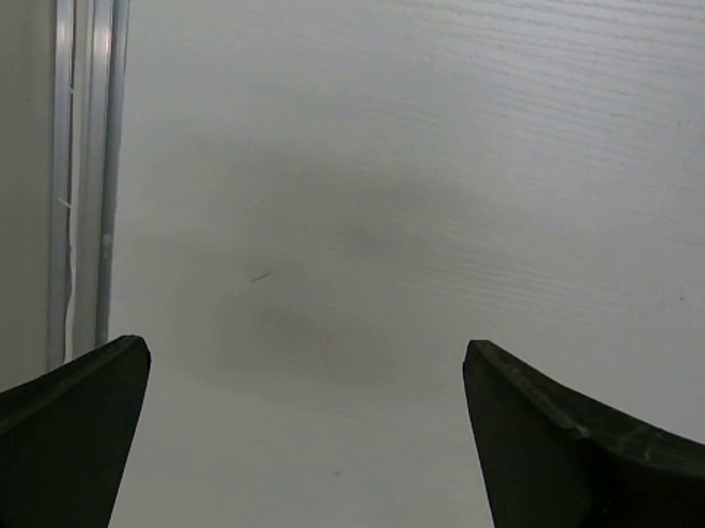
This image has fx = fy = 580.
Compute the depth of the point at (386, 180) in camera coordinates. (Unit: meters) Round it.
0.30
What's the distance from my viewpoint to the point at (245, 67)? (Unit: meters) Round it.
0.28
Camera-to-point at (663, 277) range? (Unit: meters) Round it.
0.30
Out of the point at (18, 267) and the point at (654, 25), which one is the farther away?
point at (18, 267)
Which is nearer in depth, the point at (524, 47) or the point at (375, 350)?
point at (524, 47)
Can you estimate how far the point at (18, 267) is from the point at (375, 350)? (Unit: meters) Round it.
0.22
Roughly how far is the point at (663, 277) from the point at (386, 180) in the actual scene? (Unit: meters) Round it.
0.15
